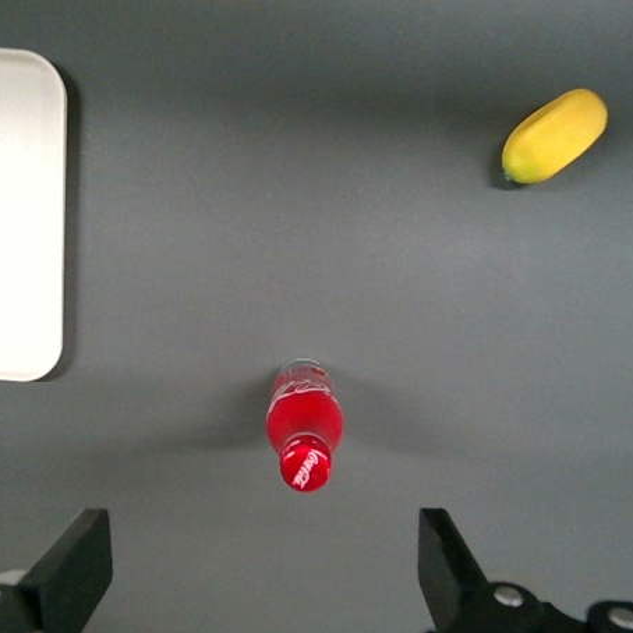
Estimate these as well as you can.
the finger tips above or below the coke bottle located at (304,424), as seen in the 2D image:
Below
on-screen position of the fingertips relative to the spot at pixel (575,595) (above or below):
Above
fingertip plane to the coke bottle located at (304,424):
6.3 inches
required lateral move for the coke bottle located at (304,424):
Right
